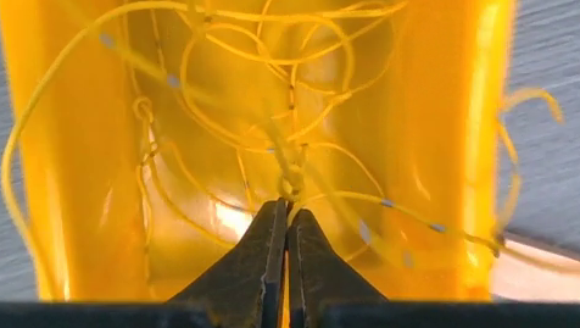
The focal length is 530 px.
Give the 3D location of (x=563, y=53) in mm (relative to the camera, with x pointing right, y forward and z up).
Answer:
(110, 209, 45)

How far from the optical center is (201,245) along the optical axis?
0.217m

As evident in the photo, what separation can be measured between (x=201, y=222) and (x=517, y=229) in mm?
137

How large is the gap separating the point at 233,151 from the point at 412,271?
0.082 m

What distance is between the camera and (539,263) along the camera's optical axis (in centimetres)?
22.1

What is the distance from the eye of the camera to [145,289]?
0.212 m

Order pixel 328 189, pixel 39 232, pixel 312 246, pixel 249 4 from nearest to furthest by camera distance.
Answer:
1. pixel 312 246
2. pixel 39 232
3. pixel 249 4
4. pixel 328 189

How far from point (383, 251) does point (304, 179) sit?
0.150 ft

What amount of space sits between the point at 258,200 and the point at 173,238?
38 millimetres

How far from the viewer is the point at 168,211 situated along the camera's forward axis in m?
0.211

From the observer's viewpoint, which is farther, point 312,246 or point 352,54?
point 352,54

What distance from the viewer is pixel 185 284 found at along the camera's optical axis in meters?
0.221

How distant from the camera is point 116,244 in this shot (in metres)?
0.176

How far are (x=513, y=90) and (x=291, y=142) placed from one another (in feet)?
0.304

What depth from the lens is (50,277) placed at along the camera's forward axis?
0.136 metres

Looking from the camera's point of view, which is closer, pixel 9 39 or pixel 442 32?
pixel 9 39

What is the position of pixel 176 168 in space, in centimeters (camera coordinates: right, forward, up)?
(-4.5, 20.7, -0.2)

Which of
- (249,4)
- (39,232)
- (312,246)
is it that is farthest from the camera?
(249,4)

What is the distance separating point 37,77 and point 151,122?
80 millimetres

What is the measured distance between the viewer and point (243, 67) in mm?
198

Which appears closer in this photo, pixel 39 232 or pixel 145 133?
pixel 39 232

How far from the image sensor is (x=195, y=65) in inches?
7.70

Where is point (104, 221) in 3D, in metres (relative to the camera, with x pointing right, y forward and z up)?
(-0.057, 0.162, -0.018)
